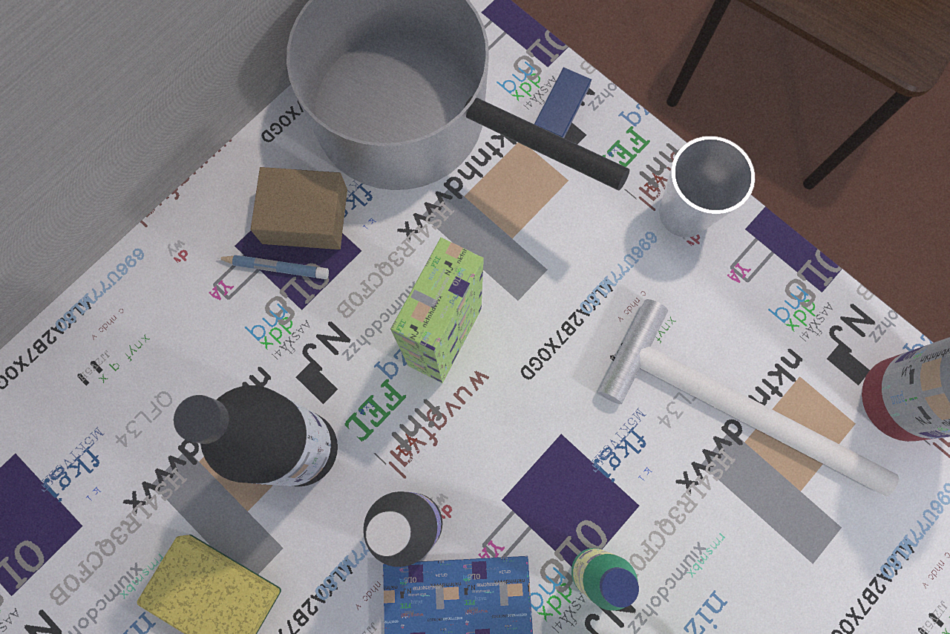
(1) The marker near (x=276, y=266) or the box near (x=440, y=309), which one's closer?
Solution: the box
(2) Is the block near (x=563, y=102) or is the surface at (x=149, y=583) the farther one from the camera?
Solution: the block near (x=563, y=102)
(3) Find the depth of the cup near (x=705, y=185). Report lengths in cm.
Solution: around 82.2 centimetres
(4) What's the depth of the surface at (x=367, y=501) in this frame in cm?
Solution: around 77.0 centimetres
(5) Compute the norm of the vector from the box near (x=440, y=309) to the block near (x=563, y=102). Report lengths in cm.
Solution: around 34.6 centimetres
